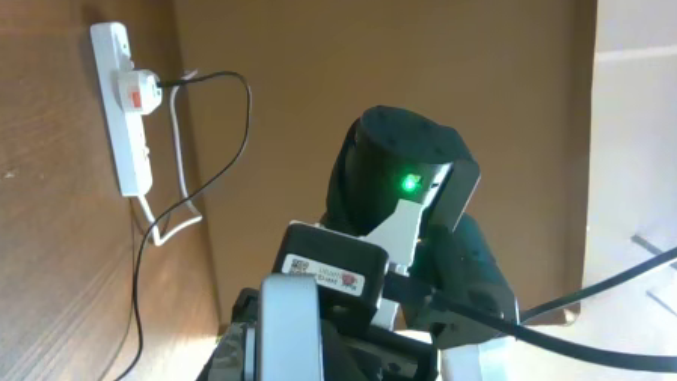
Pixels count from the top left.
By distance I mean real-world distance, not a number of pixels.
the spot at pixel 147,170 to the spot at pixel 44,344 dist - 26.0 cm.
the spot at pixel 147,170 depth from viewpoint - 59.2 cm.
the spot at pixel 428,288 observed depth - 29.9 cm.
the spot at pixel 273,85 distance from lens - 93.8 cm.
